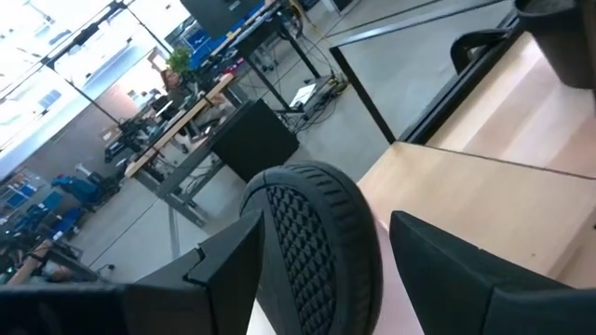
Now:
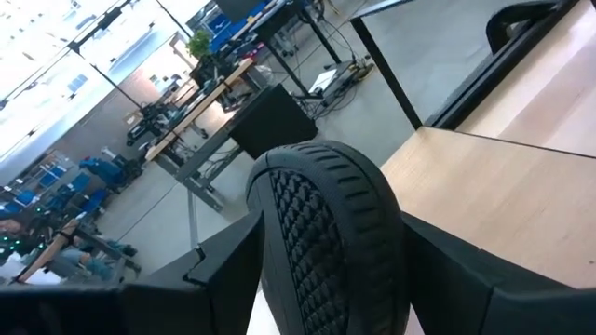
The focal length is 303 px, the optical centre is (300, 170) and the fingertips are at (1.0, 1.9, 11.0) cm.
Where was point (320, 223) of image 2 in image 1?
[311, 228]
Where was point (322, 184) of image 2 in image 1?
[312, 196]
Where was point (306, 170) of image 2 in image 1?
[299, 186]
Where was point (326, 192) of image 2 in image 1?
[315, 202]
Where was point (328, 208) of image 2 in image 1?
[317, 215]
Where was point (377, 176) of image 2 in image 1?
[357, 190]
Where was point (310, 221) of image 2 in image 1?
[302, 226]
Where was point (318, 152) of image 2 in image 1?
[308, 171]
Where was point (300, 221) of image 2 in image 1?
[294, 228]
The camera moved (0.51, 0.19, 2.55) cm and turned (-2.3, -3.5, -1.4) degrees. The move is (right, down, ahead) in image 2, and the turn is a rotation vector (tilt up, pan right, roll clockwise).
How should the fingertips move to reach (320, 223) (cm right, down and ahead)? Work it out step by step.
Same point in image 1: (311, 228)
Lens distortion: small
With the camera's turn undone = (311, 228) rotated by (2.3, 3.5, 1.4) degrees = (328, 216)
Disparity in x = 328 − 320 = 8 px, too small to triangulate
Estimated depth ≈ 9.5 cm
Right of the camera = (x − centre x) × depth ÷ focal length = (320 − 300) × 9.5 ÷ 303 = 0.6 cm
Down from the camera = (y − centre y) × depth ÷ focal length = (223 − 170) × 9.5 ÷ 303 = 1.7 cm
Offset = (right, down, depth) − fingertips = (0.6, 1.7, 9.5) − (1.0, 1.9, 11.0) = (-0.4, -0.2, -1.5) cm
Would closing now pinch that exact spot? yes
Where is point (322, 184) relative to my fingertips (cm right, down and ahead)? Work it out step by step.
Same point in image 1: (312, 196)
Lens distortion: small
With the camera's turn undone = (312, 196) rotated by (2.3, 3.5, 1.4) degrees = (330, 184)
Disparity in x = 330 − 322 = 8 px, too small to triangulate
Estimated depth ≈ 9.3 cm
Right of the camera = (x − centre x) × depth ÷ focal length = (322 − 300) × 9.3 ÷ 303 = 0.7 cm
Down from the camera = (y − centre y) × depth ÷ focal length = (184 − 170) × 9.3 ÷ 303 = 0.4 cm
Offset = (right, down, depth) − fingertips = (0.7, 0.4, 9.3) − (1.0, 1.9, 11.0) = (-0.3, -1.5, -1.7) cm
Would closing now pinch that exact spot? no
